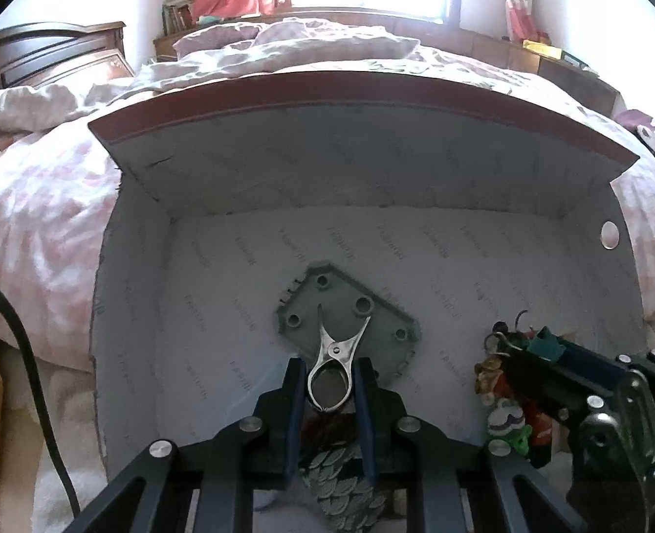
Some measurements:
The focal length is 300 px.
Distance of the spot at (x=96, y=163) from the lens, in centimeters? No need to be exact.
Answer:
19
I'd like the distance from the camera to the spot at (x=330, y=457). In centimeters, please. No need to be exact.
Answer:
10
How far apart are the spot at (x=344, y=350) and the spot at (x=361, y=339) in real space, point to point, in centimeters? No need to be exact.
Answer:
1
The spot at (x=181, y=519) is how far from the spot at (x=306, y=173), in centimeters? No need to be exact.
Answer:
14
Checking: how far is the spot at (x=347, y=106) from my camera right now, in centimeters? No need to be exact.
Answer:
10
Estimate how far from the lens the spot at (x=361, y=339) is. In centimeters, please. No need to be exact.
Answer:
13
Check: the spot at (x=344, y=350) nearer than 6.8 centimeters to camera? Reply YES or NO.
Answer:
NO
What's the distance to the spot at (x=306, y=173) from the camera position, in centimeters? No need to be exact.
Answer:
14
